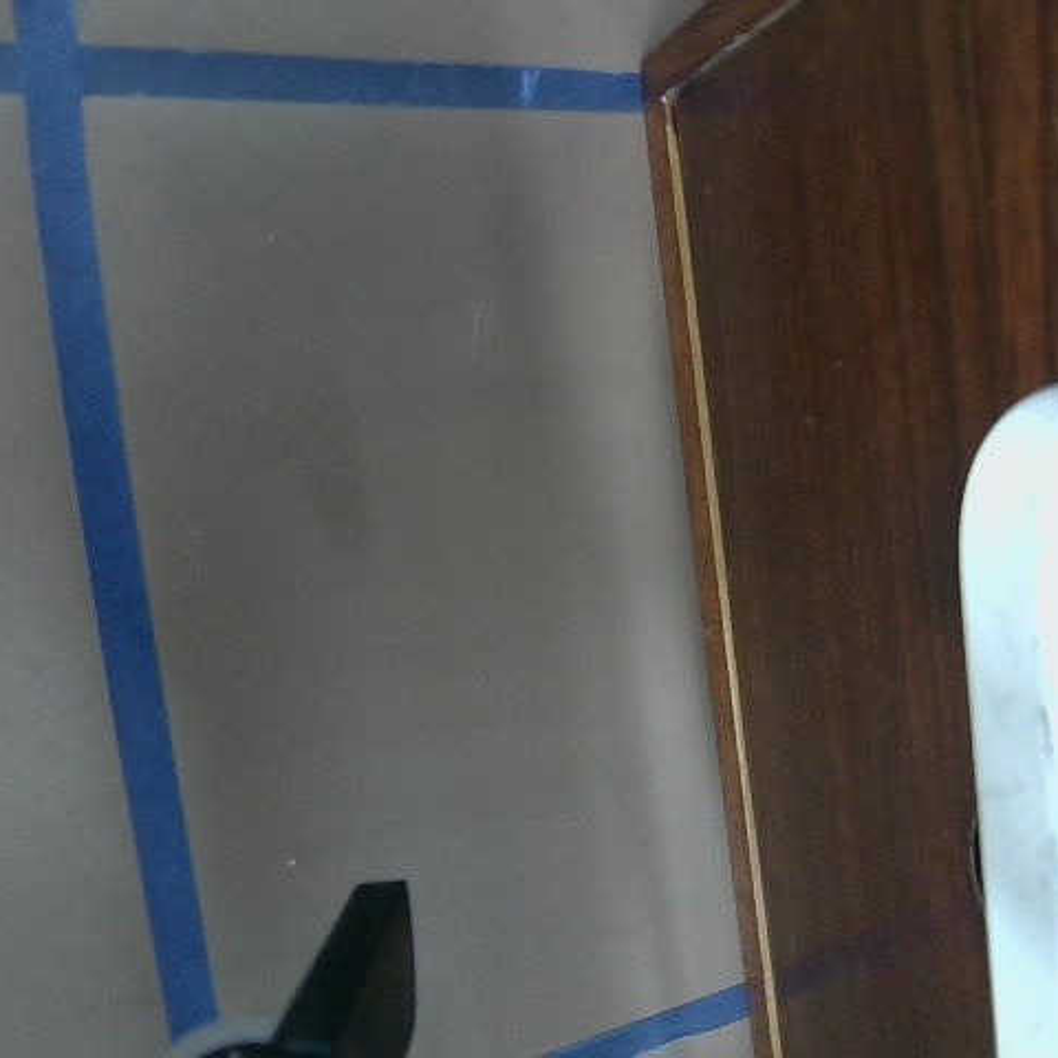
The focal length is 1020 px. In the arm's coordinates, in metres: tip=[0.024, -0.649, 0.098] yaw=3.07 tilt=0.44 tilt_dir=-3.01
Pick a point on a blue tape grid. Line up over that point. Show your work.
Blue tape grid: at (49, 67)
Going straight down, the gripper lands at: (521, 762)
Error right in the image ≈ -0.096 m
Error up in the image ≈ 0.151 m
Image right, in the arm's axes = (cos(yaw), sin(yaw)) = (cos(3.07), sin(3.07)) = (-0.997, 0.072)
Image up, in the arm's axes = (-sin(yaw), cos(yaw)) = (-0.072, -0.997)
Move = error right × image right + error up × image up = -0.096 × (-0.997, 0.072) + 0.151 × (-0.072, -0.997) = (0.085, -0.157) m
New position = tip + move = (0.024, -0.649) + (0.085, -0.157) = (0.109, -0.806) m
Distance to move = √(0.085² + (-0.157)²) = 0.179 m
Lined up before moving (within 0.02 m)? 0.179 ≥ 0.02, so no
